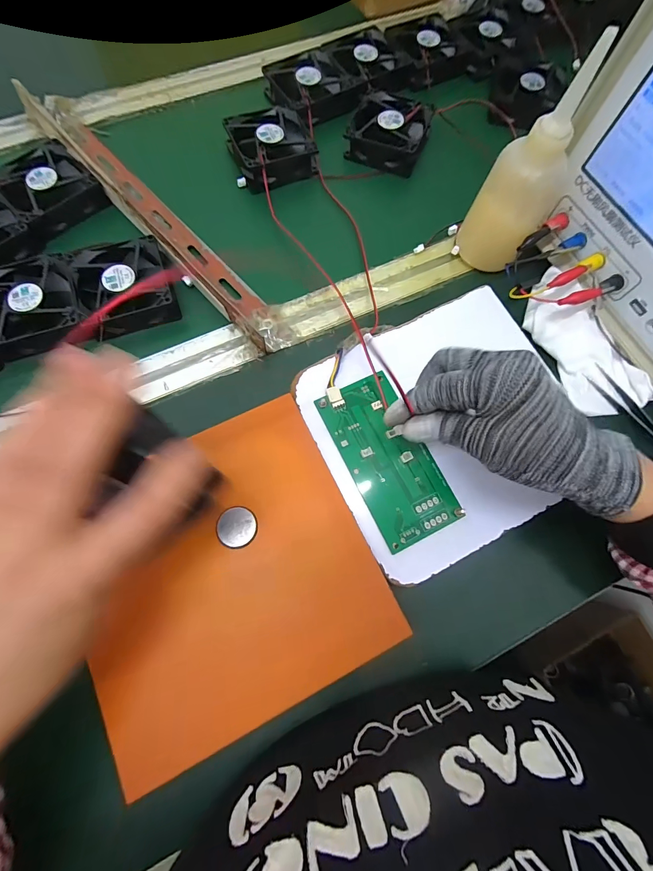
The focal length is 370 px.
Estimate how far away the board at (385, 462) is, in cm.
29.1
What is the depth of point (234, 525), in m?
0.266
